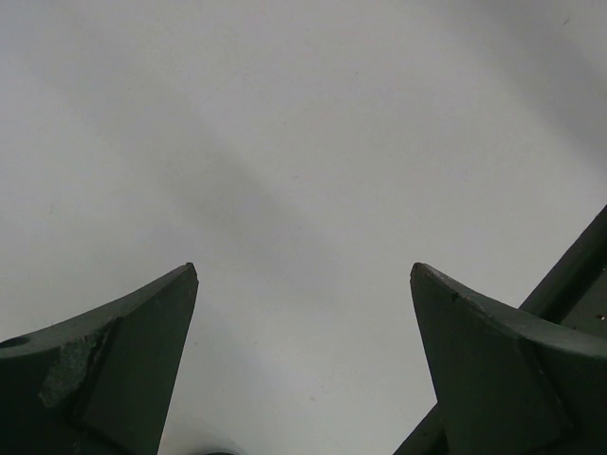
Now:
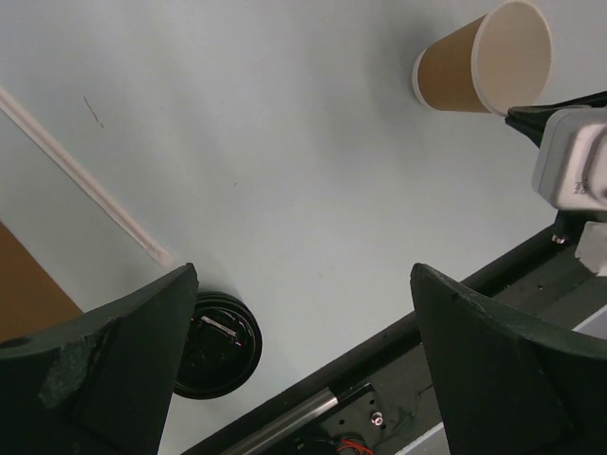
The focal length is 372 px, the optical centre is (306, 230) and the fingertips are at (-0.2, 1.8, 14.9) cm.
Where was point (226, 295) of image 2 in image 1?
[223, 450]
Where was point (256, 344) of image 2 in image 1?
out of view
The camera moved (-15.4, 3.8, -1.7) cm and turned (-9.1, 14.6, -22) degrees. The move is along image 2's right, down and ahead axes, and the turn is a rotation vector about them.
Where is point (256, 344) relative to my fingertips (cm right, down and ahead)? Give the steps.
Match in image 1: out of view, so can't triangulate
Depth ≈ 32.8 cm
Right of the camera = (x − centre x) × depth / focal length = (256 − 306) × 32.8 / 372 = -4.4 cm
Down from the camera = (y − centre y) × depth / focal length = (344 − 230) × 32.8 / 372 = 10.1 cm
Offset = (right, down, depth) − fingertips = (-4.4, 10.1, 32.8) − (-0.2, 1.8, 14.9) = (-4.2, 8.3, 17.9) cm
Is that point where the fingertips would close? no
